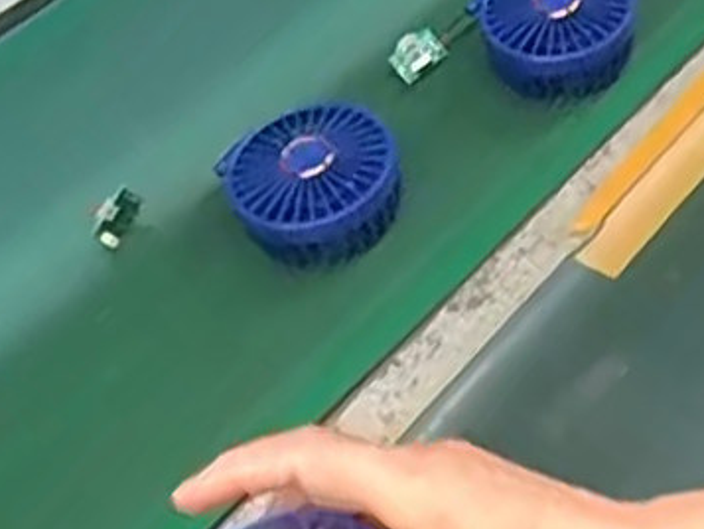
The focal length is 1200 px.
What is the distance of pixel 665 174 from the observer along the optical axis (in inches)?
24.16

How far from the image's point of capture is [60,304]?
753 millimetres

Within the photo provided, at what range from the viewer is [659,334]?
1.865 ft

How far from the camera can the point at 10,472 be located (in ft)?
2.471

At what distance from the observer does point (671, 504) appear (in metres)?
0.384

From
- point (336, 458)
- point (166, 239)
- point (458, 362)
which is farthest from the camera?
point (166, 239)

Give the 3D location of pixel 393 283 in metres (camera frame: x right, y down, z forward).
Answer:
(0.026, 0.011, 0.739)

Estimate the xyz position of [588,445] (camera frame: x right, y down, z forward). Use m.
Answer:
(0.108, 0.083, 0.544)

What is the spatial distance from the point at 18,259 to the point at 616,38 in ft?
1.235

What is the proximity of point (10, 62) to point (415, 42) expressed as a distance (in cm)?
26.7

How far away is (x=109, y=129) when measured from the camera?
31.71 inches

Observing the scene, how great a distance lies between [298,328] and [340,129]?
0.504 ft

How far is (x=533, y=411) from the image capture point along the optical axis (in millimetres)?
554

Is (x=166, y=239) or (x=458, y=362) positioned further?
(x=166, y=239)

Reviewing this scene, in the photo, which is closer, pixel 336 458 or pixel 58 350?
pixel 336 458

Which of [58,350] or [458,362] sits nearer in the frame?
[458,362]

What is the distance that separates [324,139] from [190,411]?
0.210 metres

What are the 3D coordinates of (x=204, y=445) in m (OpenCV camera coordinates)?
(-0.086, 0.108, 0.761)

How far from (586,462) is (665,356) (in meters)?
0.067

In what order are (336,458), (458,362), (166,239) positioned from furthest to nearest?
1. (166,239)
2. (458,362)
3. (336,458)

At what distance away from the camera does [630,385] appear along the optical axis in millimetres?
558

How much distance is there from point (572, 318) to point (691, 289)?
2.37 inches

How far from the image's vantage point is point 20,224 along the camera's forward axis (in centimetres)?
76.7
